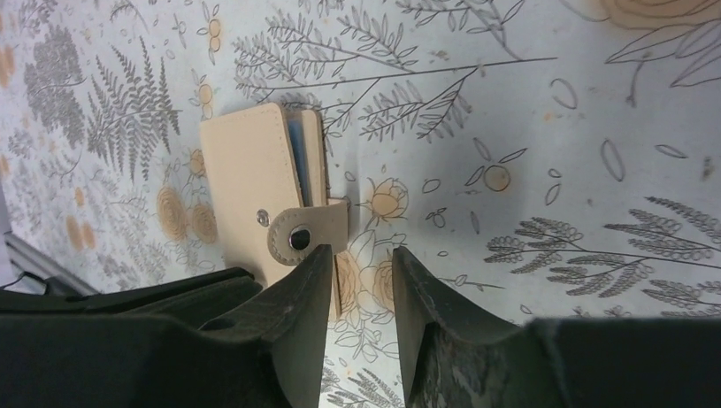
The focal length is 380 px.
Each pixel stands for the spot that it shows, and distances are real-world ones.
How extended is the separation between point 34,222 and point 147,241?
310 millimetres

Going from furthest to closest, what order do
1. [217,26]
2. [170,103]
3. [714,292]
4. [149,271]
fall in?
[149,271] > [170,103] > [217,26] > [714,292]

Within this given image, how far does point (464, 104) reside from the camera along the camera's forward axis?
0.445ft

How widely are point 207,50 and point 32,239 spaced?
1.574ft

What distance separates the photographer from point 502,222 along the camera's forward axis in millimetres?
136

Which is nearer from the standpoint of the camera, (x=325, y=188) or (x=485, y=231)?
(x=485, y=231)

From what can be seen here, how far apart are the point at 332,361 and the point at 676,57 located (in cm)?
18.9

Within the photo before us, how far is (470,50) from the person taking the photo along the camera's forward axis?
13.1 centimetres

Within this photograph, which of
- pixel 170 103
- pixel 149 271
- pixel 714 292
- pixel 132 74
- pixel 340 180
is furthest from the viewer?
pixel 149 271

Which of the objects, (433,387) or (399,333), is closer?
(433,387)

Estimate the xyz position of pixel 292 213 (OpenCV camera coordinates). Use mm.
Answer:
(-26, 4, 144)

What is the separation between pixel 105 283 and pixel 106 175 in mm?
121

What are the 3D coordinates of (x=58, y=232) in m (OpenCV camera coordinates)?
(-0.345, 0.032, 0.435)

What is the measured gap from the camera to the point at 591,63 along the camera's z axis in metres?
0.11

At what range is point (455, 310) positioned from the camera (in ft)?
0.27

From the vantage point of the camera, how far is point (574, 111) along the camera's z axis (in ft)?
0.38

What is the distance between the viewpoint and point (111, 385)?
0.03 meters

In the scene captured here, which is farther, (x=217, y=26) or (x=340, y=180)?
(x=217, y=26)

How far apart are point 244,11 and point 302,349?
0.569 ft

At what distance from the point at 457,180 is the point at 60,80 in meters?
0.38

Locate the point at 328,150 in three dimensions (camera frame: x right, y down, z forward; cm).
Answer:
(-1.5, -2.5, 17.7)

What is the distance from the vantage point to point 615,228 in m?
0.12

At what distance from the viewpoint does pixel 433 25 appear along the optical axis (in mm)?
137
